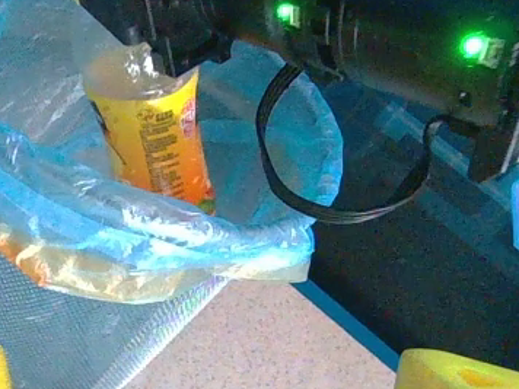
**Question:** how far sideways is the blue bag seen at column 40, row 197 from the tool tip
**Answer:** left 2.8in

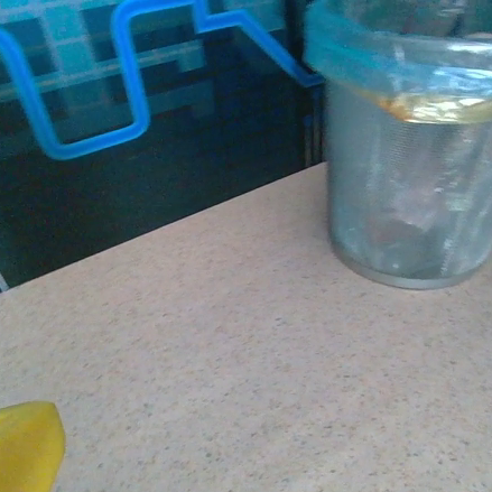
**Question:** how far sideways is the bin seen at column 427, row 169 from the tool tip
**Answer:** right 5.7in

